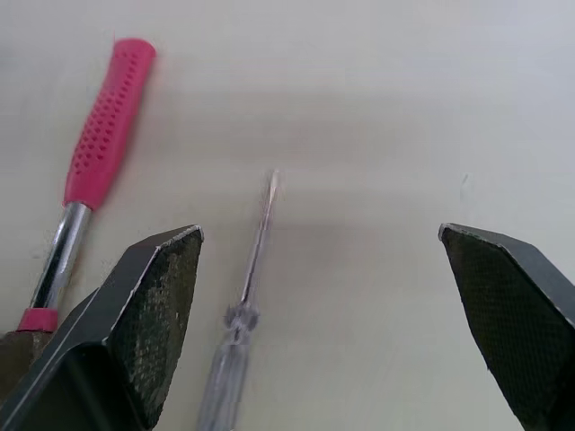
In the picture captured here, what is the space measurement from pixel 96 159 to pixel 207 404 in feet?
0.392

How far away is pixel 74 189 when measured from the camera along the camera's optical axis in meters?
0.158

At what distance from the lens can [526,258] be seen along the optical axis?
69 mm

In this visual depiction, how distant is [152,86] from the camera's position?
197 mm

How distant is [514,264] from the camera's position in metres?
0.068

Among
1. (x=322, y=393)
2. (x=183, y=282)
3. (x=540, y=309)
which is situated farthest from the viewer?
(x=322, y=393)

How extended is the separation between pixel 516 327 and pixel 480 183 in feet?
0.375

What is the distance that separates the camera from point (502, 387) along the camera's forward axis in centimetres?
7.2

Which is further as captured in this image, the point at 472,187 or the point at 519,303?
the point at 472,187

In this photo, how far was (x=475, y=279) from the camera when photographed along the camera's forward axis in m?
0.082

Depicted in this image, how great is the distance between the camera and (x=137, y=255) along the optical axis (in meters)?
0.070

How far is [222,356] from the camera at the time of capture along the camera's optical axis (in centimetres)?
13.2

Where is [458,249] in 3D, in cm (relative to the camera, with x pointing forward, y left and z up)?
(9.1, -4.4, -0.9)

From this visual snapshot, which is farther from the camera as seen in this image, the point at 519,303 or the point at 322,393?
the point at 322,393

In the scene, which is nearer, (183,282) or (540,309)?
(540,309)

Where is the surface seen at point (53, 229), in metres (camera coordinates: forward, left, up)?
(0.158, 0.108, -0.007)

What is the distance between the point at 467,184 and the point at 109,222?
16.7cm

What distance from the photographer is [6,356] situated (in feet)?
0.404

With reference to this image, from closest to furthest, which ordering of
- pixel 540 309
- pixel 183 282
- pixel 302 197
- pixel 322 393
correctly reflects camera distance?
pixel 540 309 → pixel 183 282 → pixel 322 393 → pixel 302 197

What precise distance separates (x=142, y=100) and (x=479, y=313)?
18.8 centimetres

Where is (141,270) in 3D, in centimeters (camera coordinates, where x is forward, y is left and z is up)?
(6.6, 2.8, -1.1)

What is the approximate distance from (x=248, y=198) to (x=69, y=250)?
0.264 feet
